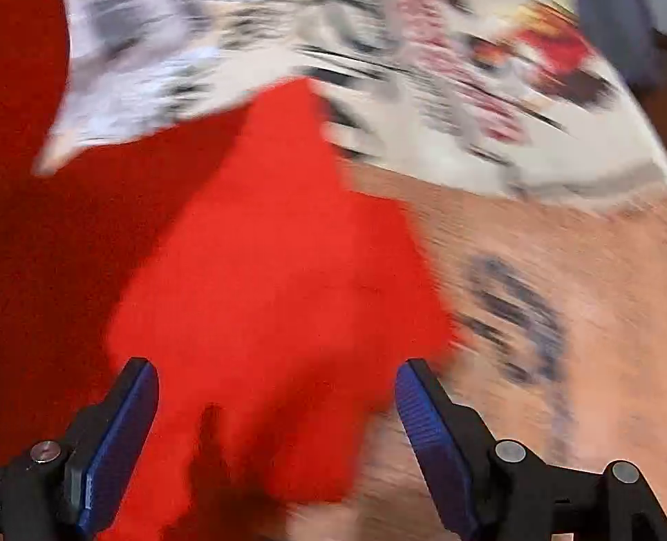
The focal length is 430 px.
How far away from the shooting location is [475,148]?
0.870 ft

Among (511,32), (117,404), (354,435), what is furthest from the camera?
(511,32)

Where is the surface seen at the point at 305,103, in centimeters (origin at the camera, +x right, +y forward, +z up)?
(-1.7, 26.3, 10.9)

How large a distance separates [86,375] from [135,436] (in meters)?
0.12

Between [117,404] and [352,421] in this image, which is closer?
[117,404]

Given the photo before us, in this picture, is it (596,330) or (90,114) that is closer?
(596,330)

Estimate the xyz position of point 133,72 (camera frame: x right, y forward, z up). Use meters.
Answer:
(-0.233, 0.427, 0.239)

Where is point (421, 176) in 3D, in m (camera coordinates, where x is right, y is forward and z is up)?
(0.056, 0.256, 0.058)

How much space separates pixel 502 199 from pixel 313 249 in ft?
0.42

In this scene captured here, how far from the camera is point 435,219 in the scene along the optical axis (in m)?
0.25

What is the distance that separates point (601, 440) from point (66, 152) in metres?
0.49

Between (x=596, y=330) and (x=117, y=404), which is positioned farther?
(x=596, y=330)

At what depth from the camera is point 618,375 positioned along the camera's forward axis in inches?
7.23

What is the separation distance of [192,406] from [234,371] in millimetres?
25

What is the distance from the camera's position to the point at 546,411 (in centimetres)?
18.8

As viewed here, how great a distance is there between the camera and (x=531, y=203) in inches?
9.77

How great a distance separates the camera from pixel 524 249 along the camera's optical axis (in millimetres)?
233

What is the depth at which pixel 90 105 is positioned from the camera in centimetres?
43.1

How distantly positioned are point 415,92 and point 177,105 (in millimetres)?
181

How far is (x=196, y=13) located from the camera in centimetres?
43.2

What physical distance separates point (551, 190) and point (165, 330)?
0.25 metres

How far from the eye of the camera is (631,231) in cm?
22.7

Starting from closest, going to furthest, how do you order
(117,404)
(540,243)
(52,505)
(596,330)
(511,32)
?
(52,505) → (117,404) → (596,330) → (540,243) → (511,32)
